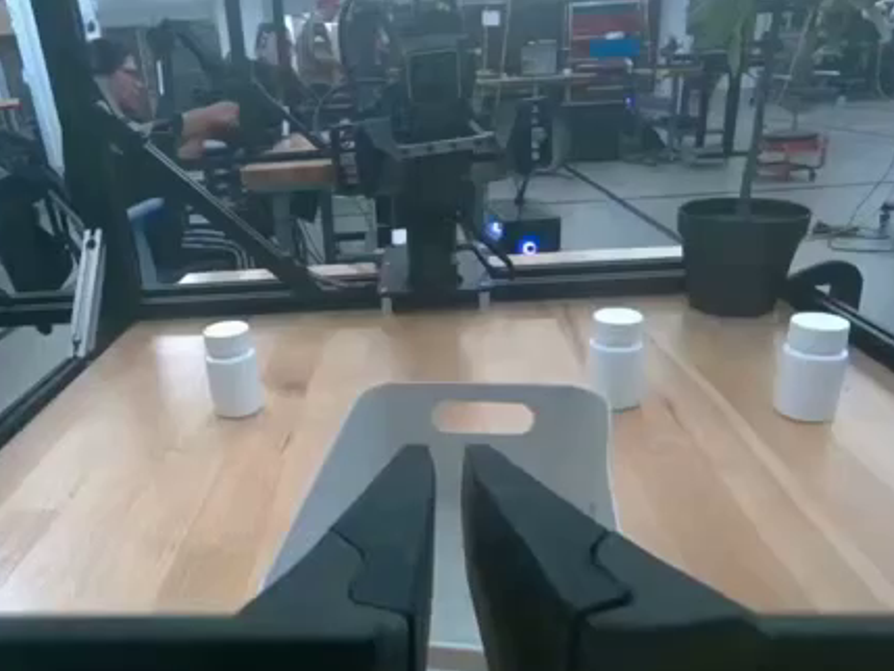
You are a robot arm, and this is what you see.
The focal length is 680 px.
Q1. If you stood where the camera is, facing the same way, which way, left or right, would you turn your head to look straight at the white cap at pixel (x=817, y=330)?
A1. right

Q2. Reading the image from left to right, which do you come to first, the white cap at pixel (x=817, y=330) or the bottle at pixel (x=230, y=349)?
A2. the bottle

